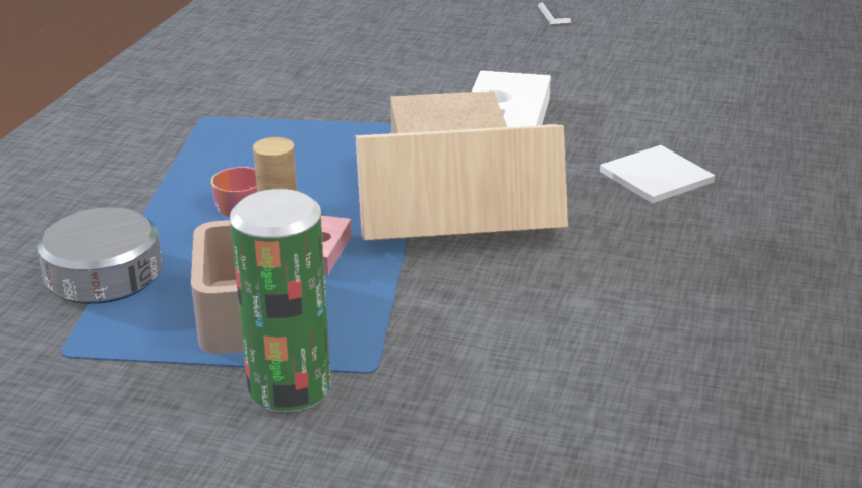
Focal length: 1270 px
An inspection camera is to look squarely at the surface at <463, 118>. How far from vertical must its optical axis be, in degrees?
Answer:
about 0 degrees
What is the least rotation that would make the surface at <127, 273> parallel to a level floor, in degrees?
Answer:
about 90 degrees
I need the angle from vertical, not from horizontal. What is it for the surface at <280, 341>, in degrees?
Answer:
about 0 degrees
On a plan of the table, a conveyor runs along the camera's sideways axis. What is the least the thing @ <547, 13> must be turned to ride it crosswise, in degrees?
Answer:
about 9 degrees
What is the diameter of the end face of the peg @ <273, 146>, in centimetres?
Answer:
about 2.9 cm
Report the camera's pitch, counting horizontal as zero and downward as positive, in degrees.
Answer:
about 31 degrees
